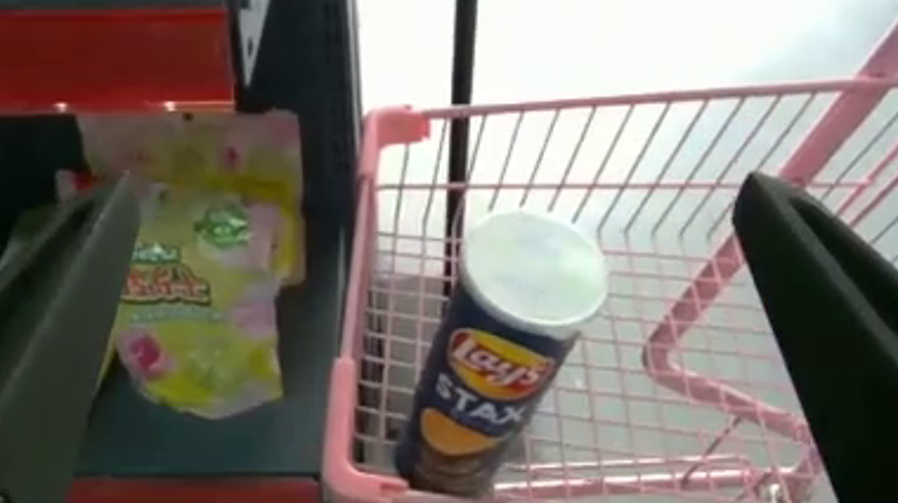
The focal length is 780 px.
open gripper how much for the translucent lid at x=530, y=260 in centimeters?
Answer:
Around 7 cm across.
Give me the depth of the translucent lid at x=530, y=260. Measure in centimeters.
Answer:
It's about 35 cm away.
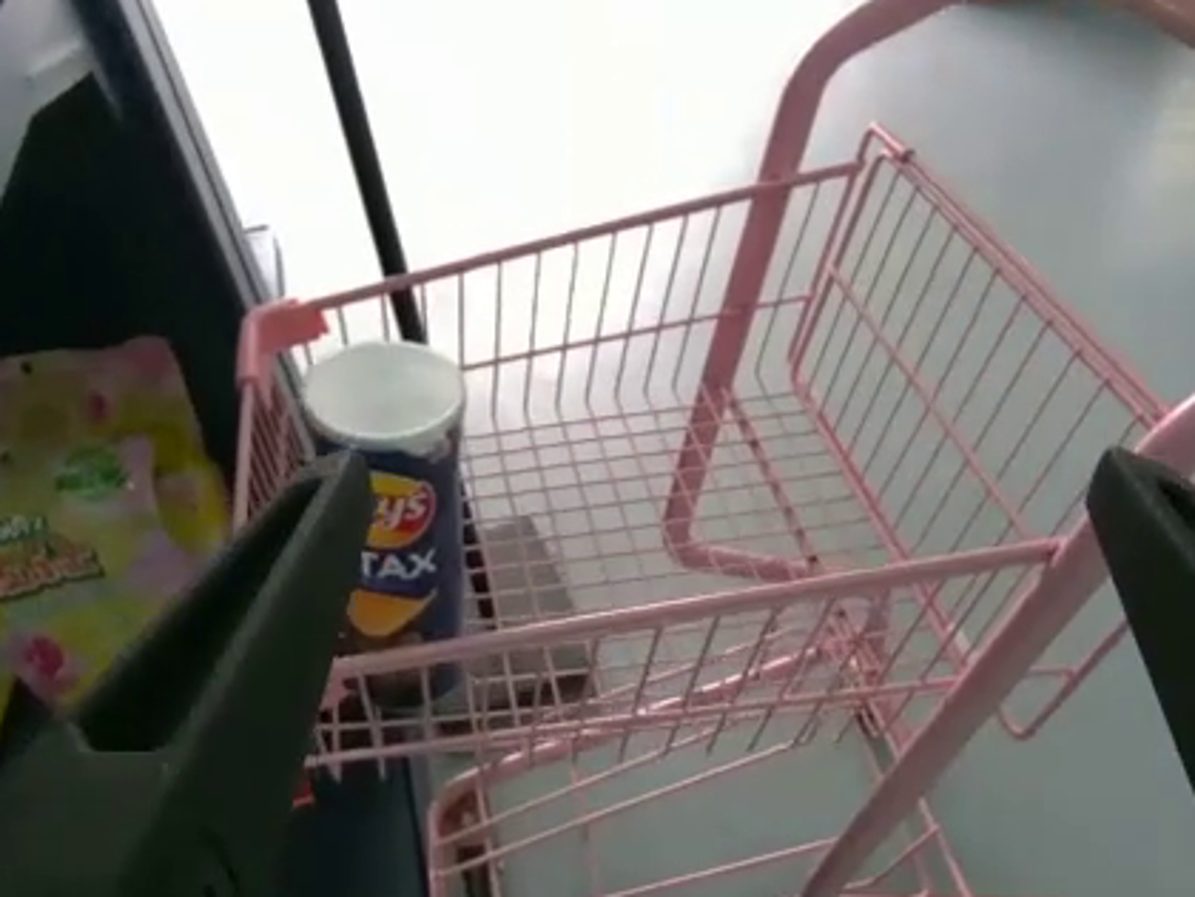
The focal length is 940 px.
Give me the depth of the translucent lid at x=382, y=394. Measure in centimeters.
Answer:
It's about 40 cm away.
